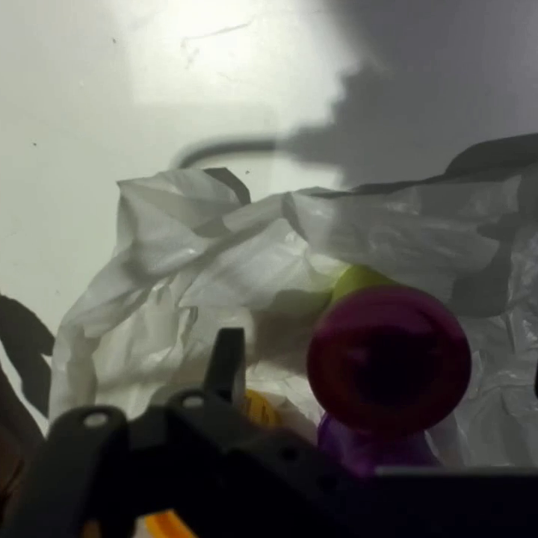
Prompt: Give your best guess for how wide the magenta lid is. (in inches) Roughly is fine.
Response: 2

